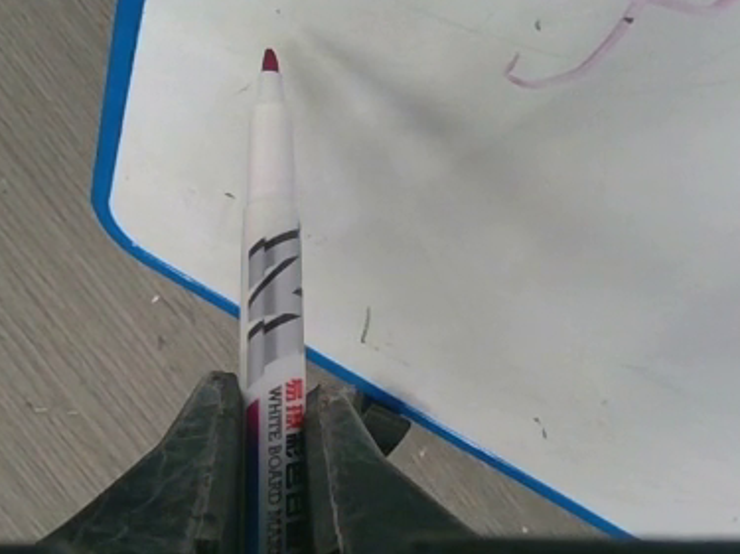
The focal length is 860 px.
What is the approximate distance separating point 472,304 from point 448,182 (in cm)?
4.1

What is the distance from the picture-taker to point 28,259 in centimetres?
28.0

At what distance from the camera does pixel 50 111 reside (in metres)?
0.28

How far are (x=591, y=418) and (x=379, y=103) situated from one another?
108 millimetres

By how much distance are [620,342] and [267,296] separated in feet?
0.34

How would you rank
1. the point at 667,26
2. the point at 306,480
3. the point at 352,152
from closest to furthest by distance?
the point at 306,480 < the point at 667,26 < the point at 352,152

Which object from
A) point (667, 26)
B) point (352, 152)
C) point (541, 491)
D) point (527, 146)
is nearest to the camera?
point (667, 26)

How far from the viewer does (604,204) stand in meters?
0.17

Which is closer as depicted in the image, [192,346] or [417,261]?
[417,261]

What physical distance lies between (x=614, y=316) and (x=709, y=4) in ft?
0.26

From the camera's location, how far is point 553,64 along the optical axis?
15.4 centimetres

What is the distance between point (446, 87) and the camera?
167 mm

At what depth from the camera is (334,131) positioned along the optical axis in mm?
188

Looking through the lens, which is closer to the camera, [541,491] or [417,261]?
[417,261]

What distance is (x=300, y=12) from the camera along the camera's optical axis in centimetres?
16.7

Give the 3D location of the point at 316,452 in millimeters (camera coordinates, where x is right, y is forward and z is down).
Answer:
(-7, 109, 23)

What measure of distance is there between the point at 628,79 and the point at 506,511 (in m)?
0.18

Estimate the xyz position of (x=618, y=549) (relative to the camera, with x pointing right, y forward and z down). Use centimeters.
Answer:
(1.0, 3.6, 1.1)

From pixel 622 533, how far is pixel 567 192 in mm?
144

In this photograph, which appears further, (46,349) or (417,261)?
(46,349)

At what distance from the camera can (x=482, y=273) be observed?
0.673ft

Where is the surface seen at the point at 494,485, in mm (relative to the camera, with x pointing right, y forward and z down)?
(42, 295, 72)

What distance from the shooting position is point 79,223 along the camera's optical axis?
11.00 inches
